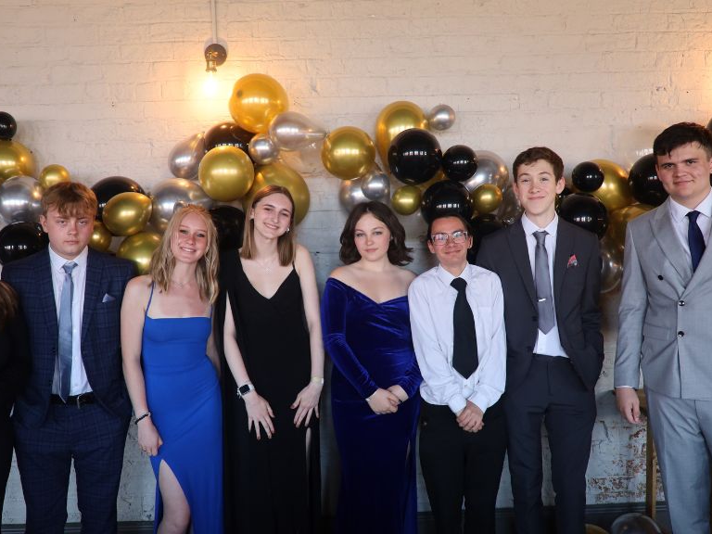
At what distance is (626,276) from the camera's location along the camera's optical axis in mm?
2359

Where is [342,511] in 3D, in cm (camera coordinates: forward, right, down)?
(251, -6, 103)

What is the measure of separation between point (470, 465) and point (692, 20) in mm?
2595

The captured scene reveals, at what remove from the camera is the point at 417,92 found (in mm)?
3108

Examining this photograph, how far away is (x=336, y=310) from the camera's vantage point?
244 centimetres

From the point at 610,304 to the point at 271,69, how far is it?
2144mm

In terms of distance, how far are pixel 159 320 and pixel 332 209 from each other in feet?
3.77

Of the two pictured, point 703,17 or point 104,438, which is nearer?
point 104,438

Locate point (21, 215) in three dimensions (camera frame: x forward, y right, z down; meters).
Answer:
(2.62, -1.50, -0.23)

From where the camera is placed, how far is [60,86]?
9.83 ft

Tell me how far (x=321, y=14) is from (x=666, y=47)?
1.81 meters

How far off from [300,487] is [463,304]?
1.01 m

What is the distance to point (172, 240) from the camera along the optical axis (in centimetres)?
236

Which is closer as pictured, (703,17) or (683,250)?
(683,250)

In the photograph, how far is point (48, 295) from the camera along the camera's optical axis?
223 cm

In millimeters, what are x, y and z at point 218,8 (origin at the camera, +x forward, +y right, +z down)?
(3020, -703, -1316)

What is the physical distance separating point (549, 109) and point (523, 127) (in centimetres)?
16

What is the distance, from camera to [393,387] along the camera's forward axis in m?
2.38

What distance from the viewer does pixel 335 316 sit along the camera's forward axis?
2.44 m

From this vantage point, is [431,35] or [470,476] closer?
[470,476]

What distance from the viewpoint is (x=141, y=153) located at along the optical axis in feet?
9.95
